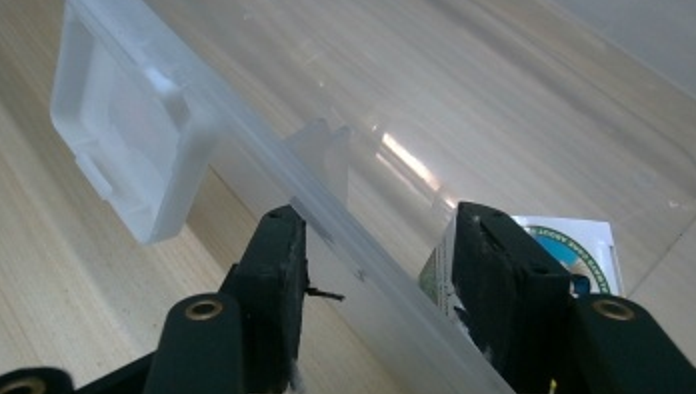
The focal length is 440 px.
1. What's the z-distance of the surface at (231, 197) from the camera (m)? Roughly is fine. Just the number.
0.20
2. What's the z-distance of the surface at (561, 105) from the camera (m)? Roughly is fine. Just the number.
0.23
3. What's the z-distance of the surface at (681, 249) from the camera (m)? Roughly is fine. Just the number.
0.19
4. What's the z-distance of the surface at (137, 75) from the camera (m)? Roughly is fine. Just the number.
0.10
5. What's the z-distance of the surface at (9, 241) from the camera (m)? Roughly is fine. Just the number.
0.19
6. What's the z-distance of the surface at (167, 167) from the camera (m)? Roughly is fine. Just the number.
0.12
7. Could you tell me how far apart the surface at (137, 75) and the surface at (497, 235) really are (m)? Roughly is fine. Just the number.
0.09
